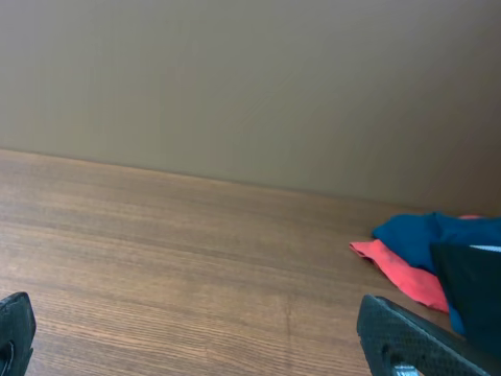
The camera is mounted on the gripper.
Is the black garment at pixel (491, 280) within a 200 mm straight-line reach from the fingertips of the gripper?

No.

Given that the black garment at pixel (491, 280) won't move, must the red garment at pixel (413, 280) go left or right to reach it?

Right.

Looking at this image, if the gripper moves 580 mm forward, will the fingertips stop short of the red garment at pixel (413, 280)?

No.

